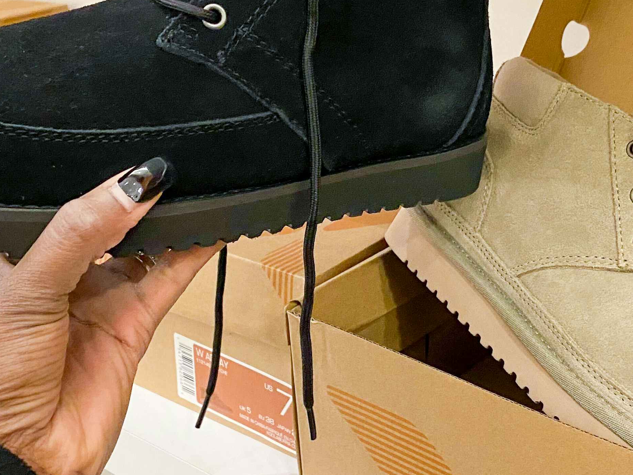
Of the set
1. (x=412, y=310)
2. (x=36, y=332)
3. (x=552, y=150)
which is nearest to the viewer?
(x=36, y=332)

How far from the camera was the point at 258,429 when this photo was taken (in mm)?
614

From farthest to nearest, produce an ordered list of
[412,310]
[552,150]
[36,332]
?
1. [412,310]
2. [552,150]
3. [36,332]

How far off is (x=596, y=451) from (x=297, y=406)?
0.67ft

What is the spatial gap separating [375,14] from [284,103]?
7 cm

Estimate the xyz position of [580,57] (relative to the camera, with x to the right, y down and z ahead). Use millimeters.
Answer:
(207, -141, 681)

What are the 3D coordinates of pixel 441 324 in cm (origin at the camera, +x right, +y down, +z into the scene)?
(9, 6, 65)

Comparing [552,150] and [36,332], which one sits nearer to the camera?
[36,332]

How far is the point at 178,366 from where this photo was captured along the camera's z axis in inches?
26.2

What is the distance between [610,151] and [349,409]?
21cm

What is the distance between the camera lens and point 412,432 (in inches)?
18.4

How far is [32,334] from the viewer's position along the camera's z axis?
17.2 inches

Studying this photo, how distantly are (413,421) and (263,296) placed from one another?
0.15 metres

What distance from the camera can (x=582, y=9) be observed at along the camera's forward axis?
687mm

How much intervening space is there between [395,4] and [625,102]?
0.25 metres

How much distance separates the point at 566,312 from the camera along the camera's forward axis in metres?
0.50

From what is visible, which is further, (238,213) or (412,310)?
(412,310)

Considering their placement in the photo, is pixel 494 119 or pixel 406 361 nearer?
pixel 406 361

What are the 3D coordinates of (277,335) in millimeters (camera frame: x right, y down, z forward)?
(-25, 64, 578)

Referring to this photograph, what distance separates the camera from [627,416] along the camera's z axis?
47 centimetres

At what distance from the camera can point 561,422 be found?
39 centimetres

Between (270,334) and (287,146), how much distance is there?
15cm

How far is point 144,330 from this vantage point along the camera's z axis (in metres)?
0.53
